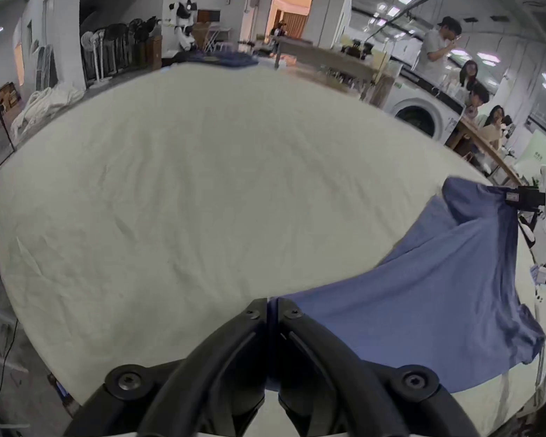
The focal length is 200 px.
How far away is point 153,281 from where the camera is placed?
0.152 m

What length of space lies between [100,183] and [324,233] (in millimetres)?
296

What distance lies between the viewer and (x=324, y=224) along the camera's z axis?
0.764 feet

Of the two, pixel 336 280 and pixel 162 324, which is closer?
pixel 162 324

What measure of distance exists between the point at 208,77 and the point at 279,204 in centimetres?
55.5

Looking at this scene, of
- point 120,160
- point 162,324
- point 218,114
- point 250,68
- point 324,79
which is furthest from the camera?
point 324,79

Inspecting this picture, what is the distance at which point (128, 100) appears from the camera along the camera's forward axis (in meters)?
0.348

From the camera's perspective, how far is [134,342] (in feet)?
0.380

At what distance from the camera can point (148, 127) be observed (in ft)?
0.940

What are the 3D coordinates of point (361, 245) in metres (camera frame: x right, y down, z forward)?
(0.106, 0.034, 0.225)

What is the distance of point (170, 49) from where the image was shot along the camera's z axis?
7.436 feet

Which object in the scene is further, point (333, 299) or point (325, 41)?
point (325, 41)

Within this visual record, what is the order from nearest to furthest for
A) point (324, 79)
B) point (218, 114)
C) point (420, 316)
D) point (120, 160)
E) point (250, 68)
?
point (420, 316), point (120, 160), point (218, 114), point (250, 68), point (324, 79)

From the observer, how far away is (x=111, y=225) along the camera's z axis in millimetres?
169

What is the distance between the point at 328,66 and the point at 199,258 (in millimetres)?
1543

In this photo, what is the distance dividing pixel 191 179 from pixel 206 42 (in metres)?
4.569

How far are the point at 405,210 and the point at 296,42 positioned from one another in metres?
1.412

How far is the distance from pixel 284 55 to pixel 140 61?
3709mm

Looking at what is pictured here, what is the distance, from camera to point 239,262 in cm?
18.4

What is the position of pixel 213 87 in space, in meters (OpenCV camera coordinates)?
(-0.161, -0.352, 0.447)

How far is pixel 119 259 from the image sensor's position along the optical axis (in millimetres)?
152

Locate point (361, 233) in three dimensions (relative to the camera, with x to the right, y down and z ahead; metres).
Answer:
(0.112, 0.020, 0.236)
